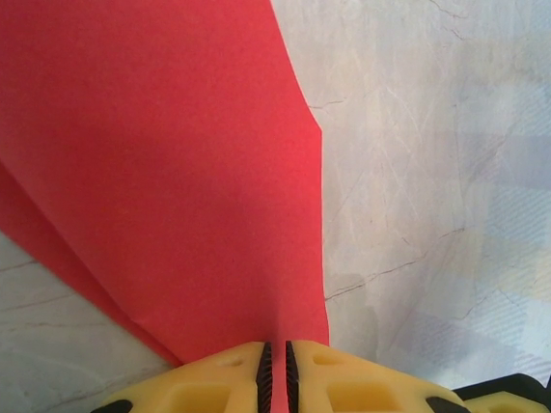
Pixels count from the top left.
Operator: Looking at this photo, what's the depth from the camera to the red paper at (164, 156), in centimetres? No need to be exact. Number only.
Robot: 7
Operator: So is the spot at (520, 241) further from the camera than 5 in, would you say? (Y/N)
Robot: Y.
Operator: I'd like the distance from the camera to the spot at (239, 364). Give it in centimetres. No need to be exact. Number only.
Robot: 7
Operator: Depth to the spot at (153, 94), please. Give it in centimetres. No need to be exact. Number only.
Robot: 6
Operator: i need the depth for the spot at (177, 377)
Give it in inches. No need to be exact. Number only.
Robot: 3
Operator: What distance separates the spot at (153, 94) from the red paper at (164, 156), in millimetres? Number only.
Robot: 10
